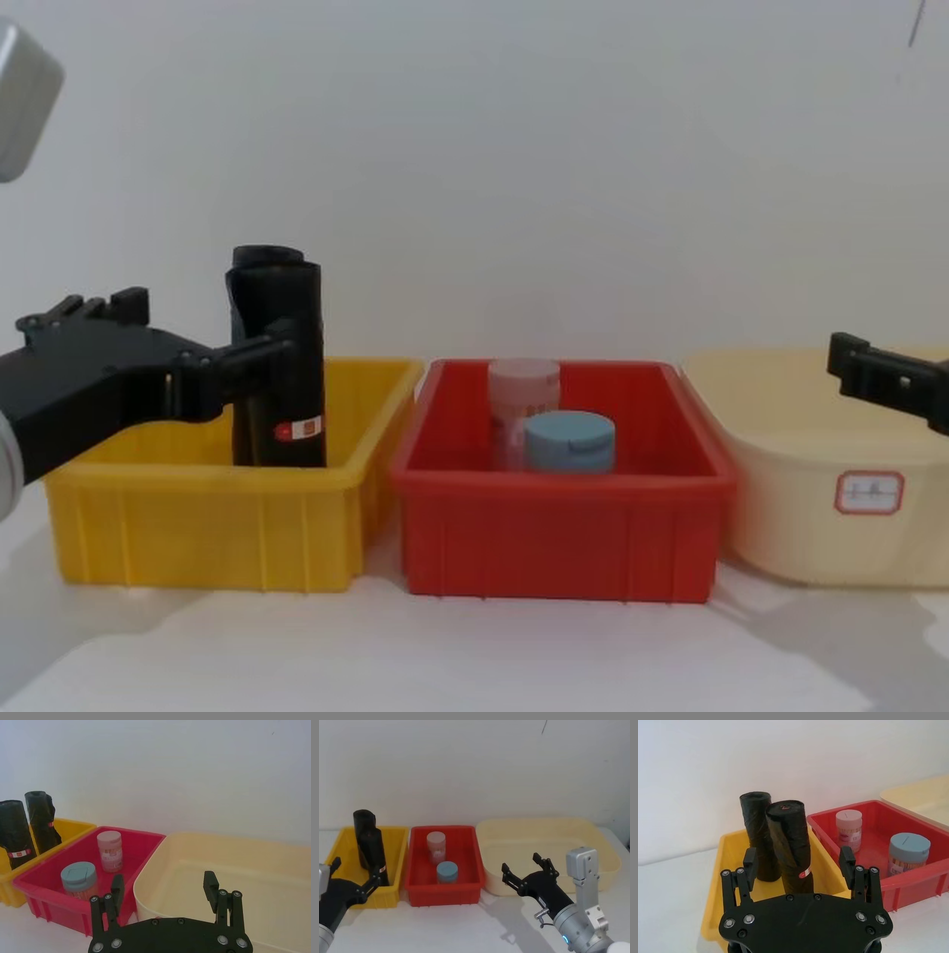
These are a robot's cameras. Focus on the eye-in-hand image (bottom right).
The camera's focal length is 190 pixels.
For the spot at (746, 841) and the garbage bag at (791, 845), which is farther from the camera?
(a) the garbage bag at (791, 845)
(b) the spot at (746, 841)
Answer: b
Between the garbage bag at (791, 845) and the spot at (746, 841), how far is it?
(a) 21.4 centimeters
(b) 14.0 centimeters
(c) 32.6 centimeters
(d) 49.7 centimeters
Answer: a
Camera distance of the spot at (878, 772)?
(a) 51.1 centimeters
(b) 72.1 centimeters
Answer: a
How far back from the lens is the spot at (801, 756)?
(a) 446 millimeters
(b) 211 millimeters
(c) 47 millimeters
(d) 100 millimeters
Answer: a
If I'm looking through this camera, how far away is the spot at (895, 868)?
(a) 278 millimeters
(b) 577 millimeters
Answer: a
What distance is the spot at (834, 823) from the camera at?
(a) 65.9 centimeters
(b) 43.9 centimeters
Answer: b
